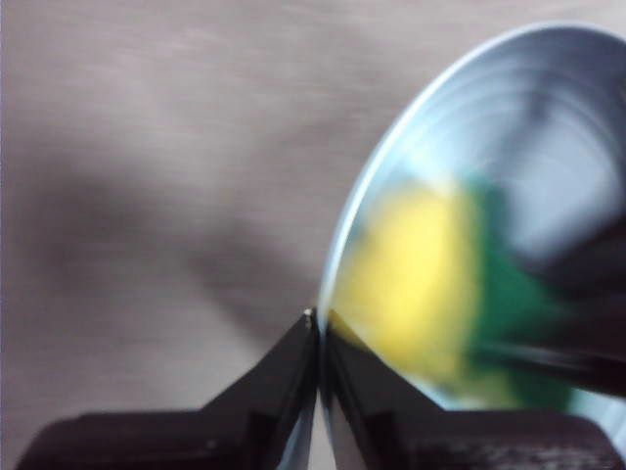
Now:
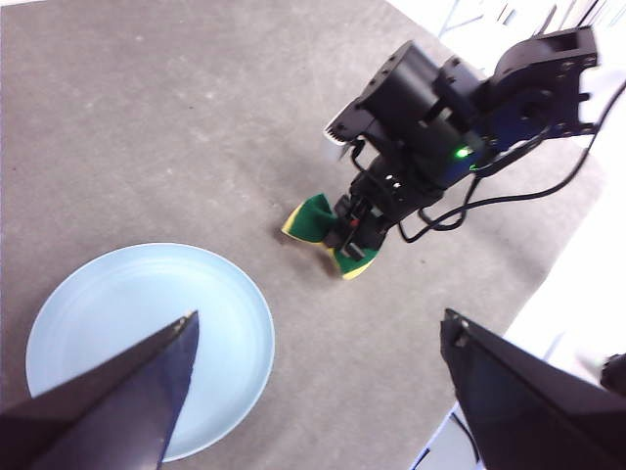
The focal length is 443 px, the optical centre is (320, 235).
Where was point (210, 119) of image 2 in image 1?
out of view
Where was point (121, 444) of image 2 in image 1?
on the gripper
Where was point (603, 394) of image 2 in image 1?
on the gripper
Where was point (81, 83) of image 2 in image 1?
out of view
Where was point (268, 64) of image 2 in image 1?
out of view
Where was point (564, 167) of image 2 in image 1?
out of view
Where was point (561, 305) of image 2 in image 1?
out of view
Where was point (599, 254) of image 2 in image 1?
out of view
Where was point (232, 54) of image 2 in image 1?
out of view
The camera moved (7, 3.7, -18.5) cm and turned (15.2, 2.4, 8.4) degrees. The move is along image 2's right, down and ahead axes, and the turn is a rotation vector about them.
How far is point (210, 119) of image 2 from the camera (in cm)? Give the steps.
In image 1: out of view, so can't triangulate
Depth by eye ≈ 61.1 cm
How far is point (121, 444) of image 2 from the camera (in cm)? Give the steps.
In image 1: it moves with the camera, so can't triangulate
Depth by eye ≈ 8.9 cm
